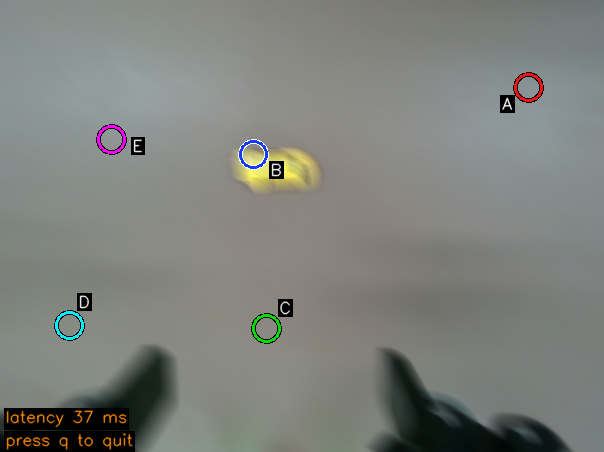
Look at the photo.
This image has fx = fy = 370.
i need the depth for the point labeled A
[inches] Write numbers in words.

Twenty-one inches

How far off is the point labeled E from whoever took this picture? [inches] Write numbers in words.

Twenty-one inches

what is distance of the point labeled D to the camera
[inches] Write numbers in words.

Twenty-four inches

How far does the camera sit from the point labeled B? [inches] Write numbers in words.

Twenty-one inches

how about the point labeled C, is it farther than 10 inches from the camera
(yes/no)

Yes

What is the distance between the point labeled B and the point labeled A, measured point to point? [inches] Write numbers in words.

Sixteen inches

